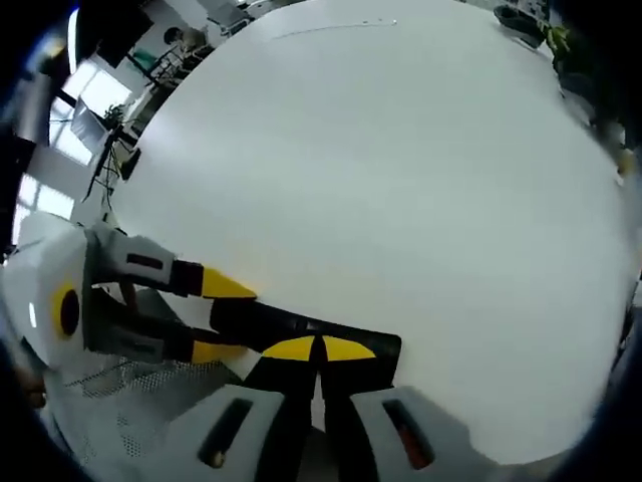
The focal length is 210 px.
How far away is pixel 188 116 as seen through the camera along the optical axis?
33.1 centimetres

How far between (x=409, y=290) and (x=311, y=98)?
0.227 meters

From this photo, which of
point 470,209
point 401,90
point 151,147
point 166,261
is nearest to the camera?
point 166,261

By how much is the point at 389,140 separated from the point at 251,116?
187 mm

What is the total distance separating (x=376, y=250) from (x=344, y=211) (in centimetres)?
4.0

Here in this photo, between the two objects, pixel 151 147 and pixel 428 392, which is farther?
pixel 151 147

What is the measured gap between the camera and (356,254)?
151mm

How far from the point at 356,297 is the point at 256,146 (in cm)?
19.2

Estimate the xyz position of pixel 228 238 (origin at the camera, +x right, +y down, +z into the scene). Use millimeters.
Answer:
(-89, -4, 196)

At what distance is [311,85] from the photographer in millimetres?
216

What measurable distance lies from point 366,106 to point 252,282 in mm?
203

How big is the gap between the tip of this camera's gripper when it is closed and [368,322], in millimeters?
25

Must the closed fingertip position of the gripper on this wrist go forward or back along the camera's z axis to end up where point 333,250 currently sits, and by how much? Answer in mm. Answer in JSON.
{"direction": "forward", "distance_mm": 30}

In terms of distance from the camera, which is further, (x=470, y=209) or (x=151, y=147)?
(x=151, y=147)

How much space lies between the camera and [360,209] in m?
0.158

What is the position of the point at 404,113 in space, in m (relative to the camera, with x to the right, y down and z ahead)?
(0.083, -0.123, 0.164)

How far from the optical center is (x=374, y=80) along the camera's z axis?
18.7 centimetres

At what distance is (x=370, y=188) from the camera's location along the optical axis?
0.521 feet

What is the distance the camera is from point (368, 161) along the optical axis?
16.5 cm

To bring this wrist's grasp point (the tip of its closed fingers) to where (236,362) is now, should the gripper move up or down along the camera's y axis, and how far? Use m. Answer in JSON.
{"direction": "down", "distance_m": 0.048}

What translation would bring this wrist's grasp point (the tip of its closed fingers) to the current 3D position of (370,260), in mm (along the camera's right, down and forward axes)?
(26, -43, 19)

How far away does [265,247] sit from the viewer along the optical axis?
0.587ft

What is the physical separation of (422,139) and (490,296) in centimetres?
13.9

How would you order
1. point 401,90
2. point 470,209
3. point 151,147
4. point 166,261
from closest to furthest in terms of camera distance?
1. point 166,261
2. point 470,209
3. point 401,90
4. point 151,147

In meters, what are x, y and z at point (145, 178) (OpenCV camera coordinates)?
(-0.380, -0.141, 0.335)

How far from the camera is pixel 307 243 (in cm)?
16.6

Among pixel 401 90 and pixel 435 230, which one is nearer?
pixel 435 230
